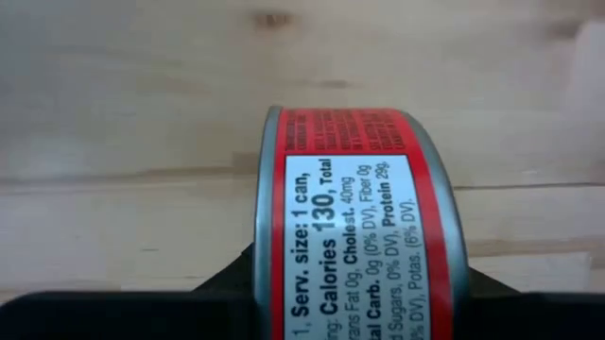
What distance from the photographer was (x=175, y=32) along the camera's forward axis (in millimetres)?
130

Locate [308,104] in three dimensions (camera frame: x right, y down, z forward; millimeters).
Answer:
(2, -33, 146)

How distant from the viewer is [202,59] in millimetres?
135

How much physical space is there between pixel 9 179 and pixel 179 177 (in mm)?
75

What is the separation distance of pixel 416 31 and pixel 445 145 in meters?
0.059

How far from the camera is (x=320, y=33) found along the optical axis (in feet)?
0.450

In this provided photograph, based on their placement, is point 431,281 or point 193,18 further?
point 193,18

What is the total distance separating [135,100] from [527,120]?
0.642ft

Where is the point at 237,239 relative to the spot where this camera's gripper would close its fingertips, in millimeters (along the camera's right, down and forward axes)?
(-46, 16, 52)

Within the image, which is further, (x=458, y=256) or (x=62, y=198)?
(x=62, y=198)

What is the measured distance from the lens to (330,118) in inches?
3.27

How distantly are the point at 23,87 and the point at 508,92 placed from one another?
0.742ft

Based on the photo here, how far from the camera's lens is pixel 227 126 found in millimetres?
144

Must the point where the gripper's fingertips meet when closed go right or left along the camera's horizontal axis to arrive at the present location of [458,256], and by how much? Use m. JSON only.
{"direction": "right", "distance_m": 0.020}

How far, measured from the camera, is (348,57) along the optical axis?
0.141 meters

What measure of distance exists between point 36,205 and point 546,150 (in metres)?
0.265

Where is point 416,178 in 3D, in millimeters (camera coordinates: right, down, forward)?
(25, 1, 67)

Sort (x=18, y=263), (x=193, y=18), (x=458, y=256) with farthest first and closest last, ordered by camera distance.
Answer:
(x=18, y=263) > (x=193, y=18) > (x=458, y=256)

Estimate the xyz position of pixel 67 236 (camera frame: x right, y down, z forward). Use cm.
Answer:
(-11.8, 3.2, 15.0)

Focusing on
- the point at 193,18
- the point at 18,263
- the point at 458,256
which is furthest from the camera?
the point at 18,263

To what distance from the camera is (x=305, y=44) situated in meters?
0.138

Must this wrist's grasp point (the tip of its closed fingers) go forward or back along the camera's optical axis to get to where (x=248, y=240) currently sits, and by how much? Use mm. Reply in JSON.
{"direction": "forward", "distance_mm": 53}

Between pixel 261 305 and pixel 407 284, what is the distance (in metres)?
0.028

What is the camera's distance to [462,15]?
0.468 feet

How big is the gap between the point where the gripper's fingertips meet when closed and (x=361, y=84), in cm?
7.3

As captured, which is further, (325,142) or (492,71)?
(492,71)

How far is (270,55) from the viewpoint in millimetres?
137
